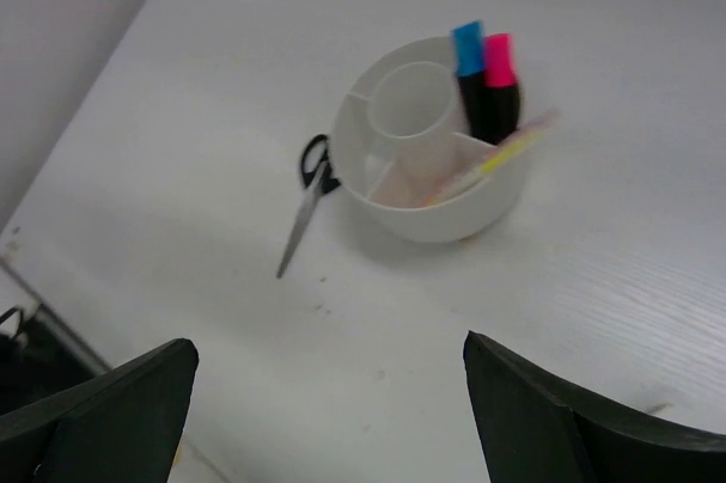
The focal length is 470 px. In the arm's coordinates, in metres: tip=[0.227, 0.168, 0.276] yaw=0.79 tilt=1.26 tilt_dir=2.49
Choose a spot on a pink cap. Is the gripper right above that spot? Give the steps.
Pink cap: pixel (499, 61)
Spot straight below the gripper: (467, 415)
Offset right in the image ~ 0.065 m
Offset up in the image ~ 0.222 m
Image right, in the arm's axes = (cos(yaw), sin(yaw)) = (cos(0.79), sin(0.79)) = (0.704, 0.710)
Image up, in the arm's axes = (-sin(yaw), cos(yaw)) = (-0.710, 0.704)
Move = offset right * image right + offset up * image up = 0.065 * (0.704, 0.710) + 0.222 * (-0.710, 0.704) = (-0.112, 0.202) m
Target = tip + move = (0.227, 0.168) + (-0.112, 0.202) = (0.115, 0.370) m
Distance to move = sqrt((-0.112)**2 + 0.202**2) = 0.231 m
Lined up (within 0.02 m)? 0.231 >= 0.02, so no
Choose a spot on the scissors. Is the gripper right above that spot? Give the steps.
Scissors: pixel (317, 179)
Spot straight below the gripper: (467, 415)
Offset right in the image ~ -0.123 m
Offset up in the image ~ 0.237 m
Image right, in the arm's axes = (cos(yaw), sin(yaw)) = (cos(0.79), sin(0.79)) = (0.704, 0.710)
Image up, in the arm's axes = (-sin(yaw), cos(yaw)) = (-0.710, 0.704)
Move = offset right * image right + offset up * image up = -0.123 * (0.704, 0.710) + 0.237 * (-0.710, 0.704) = (-0.255, 0.080) m
Target = tip + move = (0.227, 0.168) + (-0.255, 0.080) = (-0.028, 0.248) m
Distance to move = sqrt((-0.255)**2 + 0.080**2) = 0.267 m
Lined up (within 0.02 m)? 0.267 >= 0.02, so no
